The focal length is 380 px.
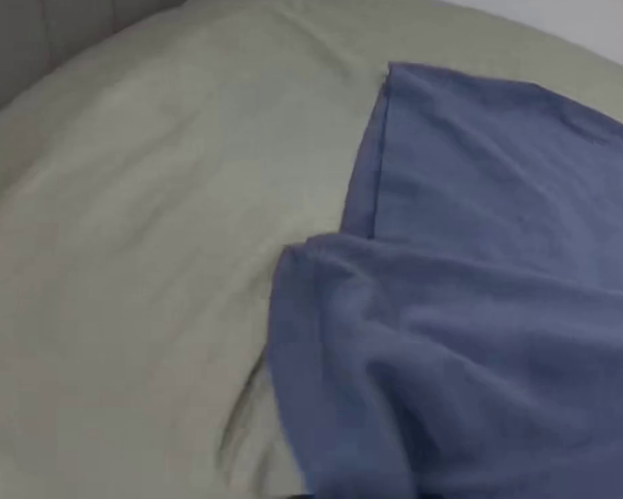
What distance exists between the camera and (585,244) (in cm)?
19.4

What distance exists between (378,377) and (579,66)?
67.1 centimetres

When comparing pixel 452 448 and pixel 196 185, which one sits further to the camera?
pixel 196 185

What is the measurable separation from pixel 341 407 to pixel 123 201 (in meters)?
0.16

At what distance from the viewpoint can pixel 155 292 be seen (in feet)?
0.49

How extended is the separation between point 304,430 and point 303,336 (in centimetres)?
4.1

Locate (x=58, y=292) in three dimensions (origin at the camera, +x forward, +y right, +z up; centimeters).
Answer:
(15.3, -11.7, -1.3)

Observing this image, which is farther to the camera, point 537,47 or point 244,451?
point 537,47

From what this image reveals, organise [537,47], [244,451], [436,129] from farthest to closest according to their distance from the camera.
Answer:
[537,47] → [436,129] → [244,451]

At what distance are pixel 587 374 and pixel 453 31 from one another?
20.70 inches

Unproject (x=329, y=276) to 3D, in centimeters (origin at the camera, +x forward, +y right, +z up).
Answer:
(17.3, 0.8, -1.2)

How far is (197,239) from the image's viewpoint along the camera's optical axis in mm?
171

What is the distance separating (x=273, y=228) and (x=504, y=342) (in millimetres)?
116

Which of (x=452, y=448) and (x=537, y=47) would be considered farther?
(x=537, y=47)

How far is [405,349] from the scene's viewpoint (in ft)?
0.47

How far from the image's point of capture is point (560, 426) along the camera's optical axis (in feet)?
0.42

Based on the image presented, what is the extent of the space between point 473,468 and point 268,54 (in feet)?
1.24

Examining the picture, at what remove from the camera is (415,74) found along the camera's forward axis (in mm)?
309

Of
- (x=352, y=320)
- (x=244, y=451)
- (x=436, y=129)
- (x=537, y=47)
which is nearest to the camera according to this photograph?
(x=244, y=451)

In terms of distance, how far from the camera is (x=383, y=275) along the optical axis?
0.18 m

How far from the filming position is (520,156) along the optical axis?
0.23 meters

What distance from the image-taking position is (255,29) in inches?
17.24

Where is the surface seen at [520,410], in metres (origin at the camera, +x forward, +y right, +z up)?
(0.131, 0.087, -0.063)
